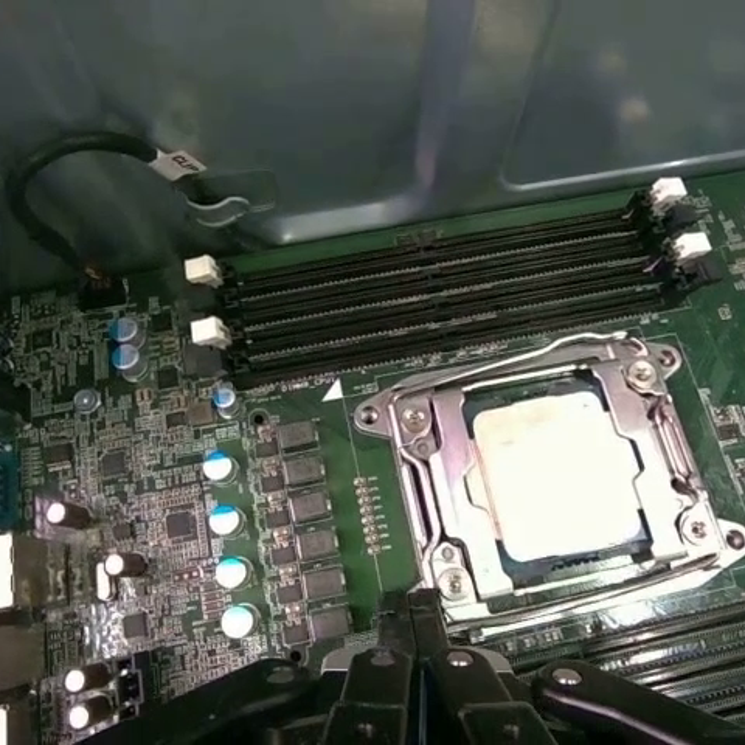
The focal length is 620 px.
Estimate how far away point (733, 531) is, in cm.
17.4
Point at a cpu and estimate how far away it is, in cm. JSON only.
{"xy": [554, 471], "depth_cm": 17.1}
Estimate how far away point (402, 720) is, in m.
0.087
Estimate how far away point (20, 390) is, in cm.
18.2
